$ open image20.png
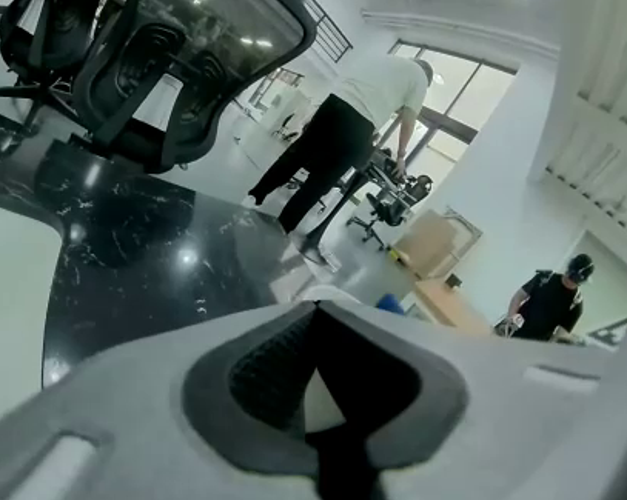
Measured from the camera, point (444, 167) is 371 cm away.
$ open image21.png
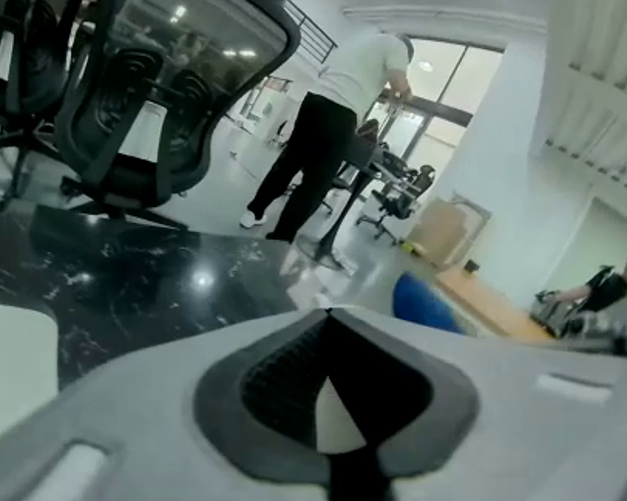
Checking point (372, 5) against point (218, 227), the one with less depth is point (218, 227).
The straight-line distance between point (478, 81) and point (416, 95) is 126 cm.
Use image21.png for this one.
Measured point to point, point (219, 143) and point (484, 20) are 519 cm apart.
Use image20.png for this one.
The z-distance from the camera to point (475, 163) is 315 cm.
